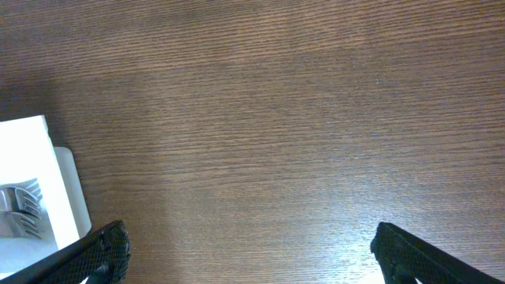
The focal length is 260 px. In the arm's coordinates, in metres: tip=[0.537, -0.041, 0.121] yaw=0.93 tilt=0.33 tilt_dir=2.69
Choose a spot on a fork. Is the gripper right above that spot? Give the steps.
Fork: at (18, 225)
Going straight down, the gripper lands at: (260, 166)
Gap right in the image ≈ -0.220 m
Gap up in the image ≈ -0.058 m
Image right, in the arm's axes = (cos(yaw), sin(yaw)) = (cos(0.93), sin(0.93)) = (0.598, 0.802)
Image up, in the arm's axes = (-sin(yaw), cos(yaw)) = (-0.802, 0.598)
Move = gap right × image right + gap up × image up = -0.220 × (0.598, 0.802) + (-0.058) × (-0.802, 0.598) = (-0.085, -0.211) m
Target = tip + move = (0.537, -0.041) + (-0.085, -0.211) = (0.452, -0.252) m
Length of the move = √((-0.085)² + (-0.211)²) = 0.227 m
Lined up (within 0.02 m)? 0.227 ≥ 0.02, so no
